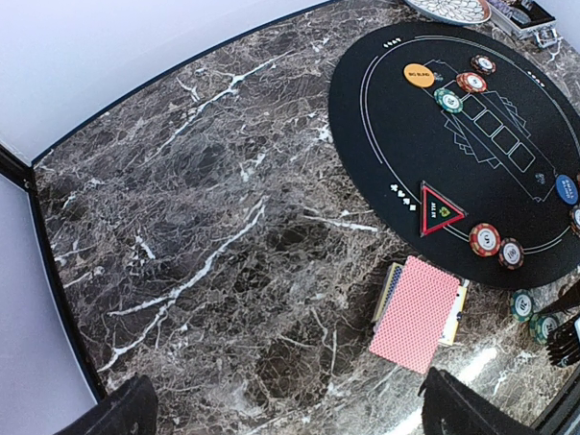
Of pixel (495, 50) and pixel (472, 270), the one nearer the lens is pixel (472, 270).
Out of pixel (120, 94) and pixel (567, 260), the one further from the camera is pixel (120, 94).
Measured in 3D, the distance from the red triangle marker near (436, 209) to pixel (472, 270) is 8.4 cm.
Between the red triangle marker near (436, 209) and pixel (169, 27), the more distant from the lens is pixel (169, 27).
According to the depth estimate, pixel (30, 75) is 33.0 cm from the camera.
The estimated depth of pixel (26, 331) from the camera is 29.2 cm.
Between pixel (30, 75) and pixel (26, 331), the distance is 34.3 cm.
